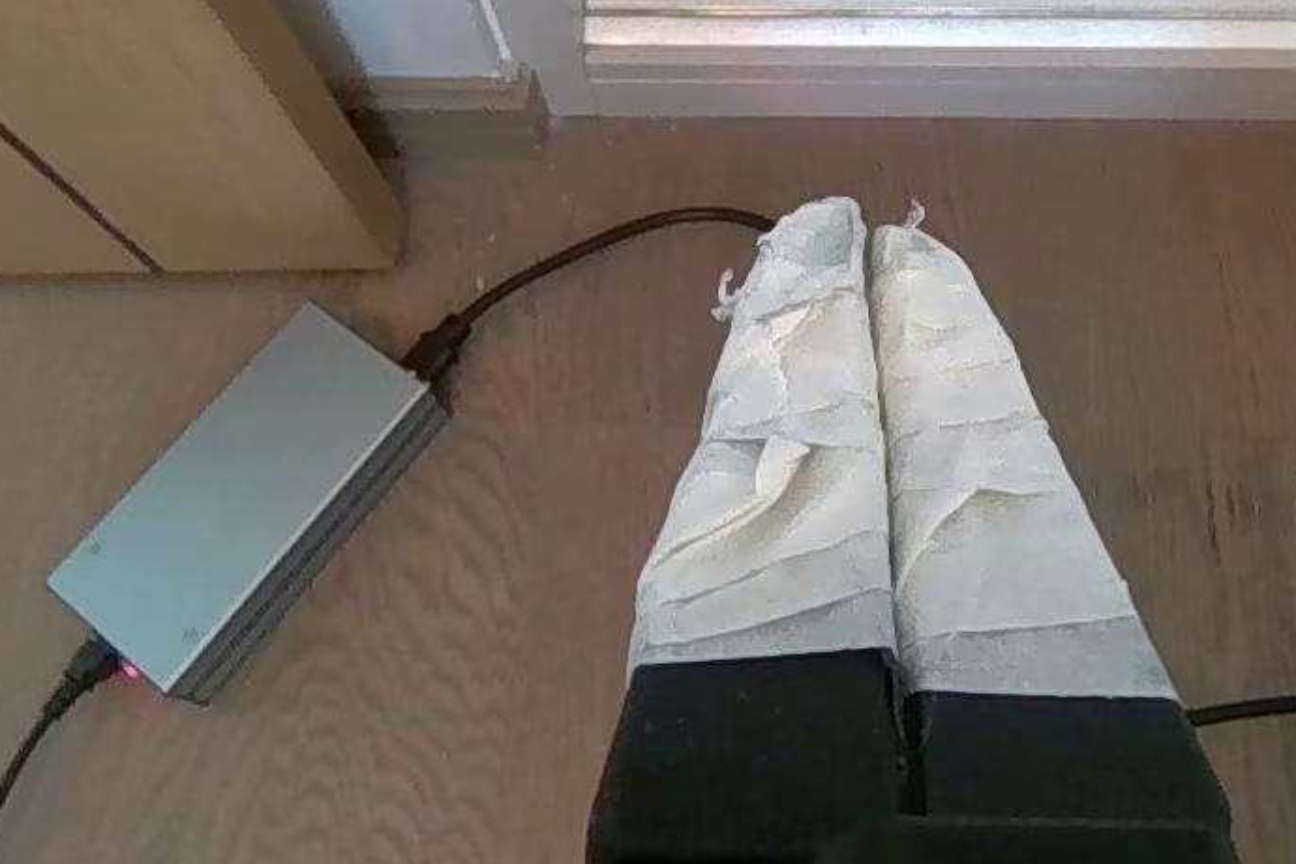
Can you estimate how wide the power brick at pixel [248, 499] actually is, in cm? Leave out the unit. 11.3
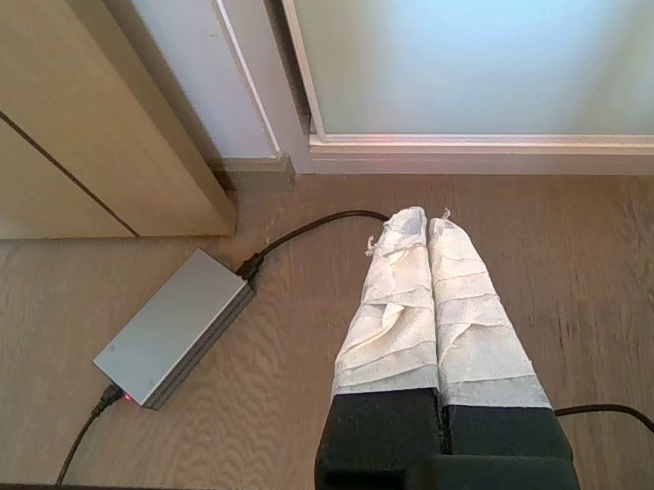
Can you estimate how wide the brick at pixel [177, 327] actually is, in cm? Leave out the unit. 11.5
